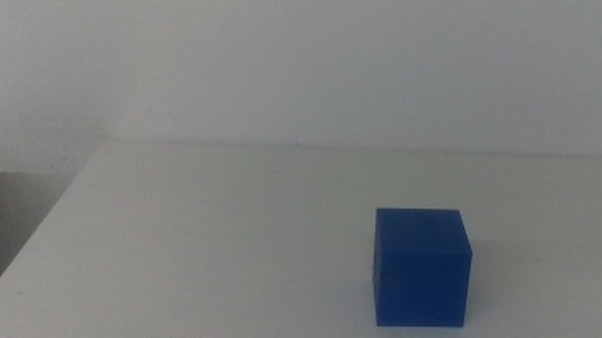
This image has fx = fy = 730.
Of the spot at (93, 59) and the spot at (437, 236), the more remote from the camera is the spot at (93, 59).
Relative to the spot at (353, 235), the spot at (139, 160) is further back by 12cm.
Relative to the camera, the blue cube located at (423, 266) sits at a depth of 38cm.
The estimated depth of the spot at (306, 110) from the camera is 62cm.
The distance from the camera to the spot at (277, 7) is 59cm.
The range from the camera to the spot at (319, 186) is 57cm.
